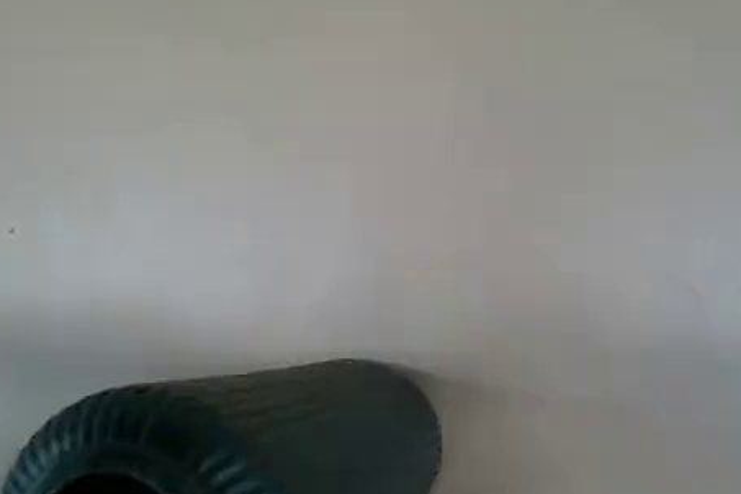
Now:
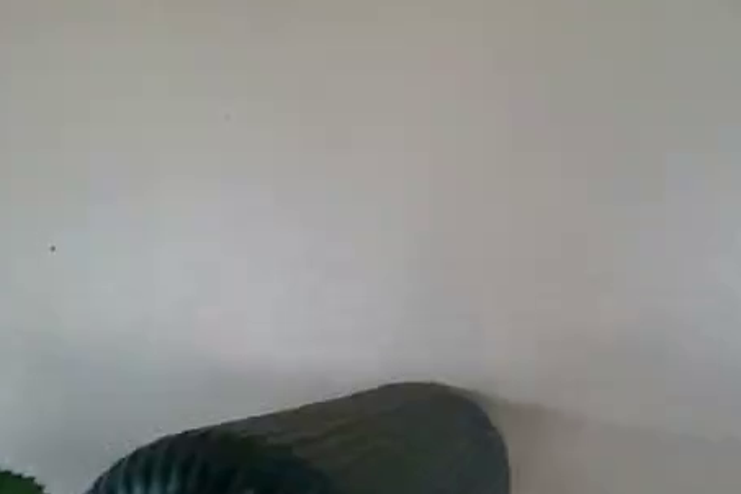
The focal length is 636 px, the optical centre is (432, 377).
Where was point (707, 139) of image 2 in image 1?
[625, 132]
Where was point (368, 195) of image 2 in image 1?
[315, 180]
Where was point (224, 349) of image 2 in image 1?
[179, 326]
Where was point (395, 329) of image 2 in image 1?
[340, 307]
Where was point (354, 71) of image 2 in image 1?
[300, 61]
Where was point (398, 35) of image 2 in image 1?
[341, 27]
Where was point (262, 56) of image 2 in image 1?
[212, 44]
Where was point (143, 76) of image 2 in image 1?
[95, 60]
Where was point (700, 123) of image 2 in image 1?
[619, 117]
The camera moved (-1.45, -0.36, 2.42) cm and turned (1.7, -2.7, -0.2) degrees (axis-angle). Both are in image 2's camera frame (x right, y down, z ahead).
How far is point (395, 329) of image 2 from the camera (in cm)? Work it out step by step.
Same point in image 1: (340, 307)
Lens distortion: small
With the camera's turn undone = (340, 307) rotated by (-1.7, 2.7, 0.2) degrees = (371, 326)
Shift in x = 371 - 395 = -24 px
Pixels from centre = 371 - 432 = -61 px
Depth = (focal length · move right - pixels from centre · move ahead) / shift = (636 · (-1.45) - (-61) · 2.42) / (-24) = (-922.2 - (-147.62)) / (-24) = -774.58 / (-24) = 32.3 cm
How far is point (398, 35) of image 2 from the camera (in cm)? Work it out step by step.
Same point in image 1: (341, 27)
Lens distortion: small
With the camera's turn undone = (341, 27) rotated by (-1.7, 2.7, 0.2) degrees = (374, 53)
Shift in x = 374 - 398 = -24 px
Pixels from centre = 374 - 432 = -58 px
Depth = (focal length · move right - pixels from centre · move ahead) / shift = (636 · (-1.45) - (-58) · 2.42) / (-24) = (-922.2 - (-140.36)) / (-24) = -781.84 / (-24) = 32.6 cm
